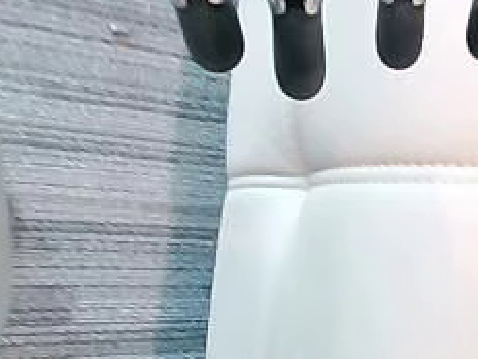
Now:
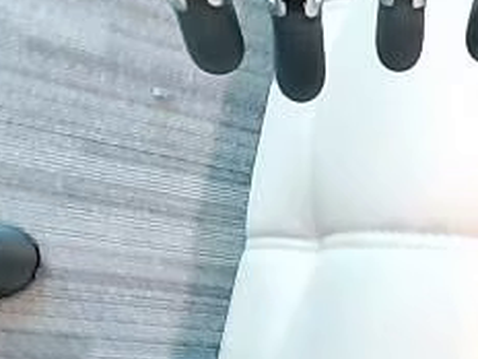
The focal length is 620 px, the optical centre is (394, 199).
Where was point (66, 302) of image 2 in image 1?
[45, 252]
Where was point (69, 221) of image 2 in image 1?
[37, 169]
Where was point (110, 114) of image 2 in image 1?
[66, 53]
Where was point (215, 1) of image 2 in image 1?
on the gripper
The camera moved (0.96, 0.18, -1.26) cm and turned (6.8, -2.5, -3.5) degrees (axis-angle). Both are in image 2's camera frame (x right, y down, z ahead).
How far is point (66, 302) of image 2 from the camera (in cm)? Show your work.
Same point in image 1: (45, 252)
Lens distortion: small
Corrected for the turn = (45, 252) rotated by (-6.8, 2.5, 3.5) degrees = (70, 304)
Shift in x = 70 - 66 = 4 px, too small to triangulate
Depth ≈ 55.7 cm
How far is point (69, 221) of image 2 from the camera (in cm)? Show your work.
Same point in image 1: (37, 169)
Lens distortion: small
Corrected for the turn = (37, 169) rotated by (-6.8, 2.5, 3.5) degrees = (73, 222)
Shift in x = 73 - 69 = 4 px, too small to triangulate
Depth ≈ 56.4 cm
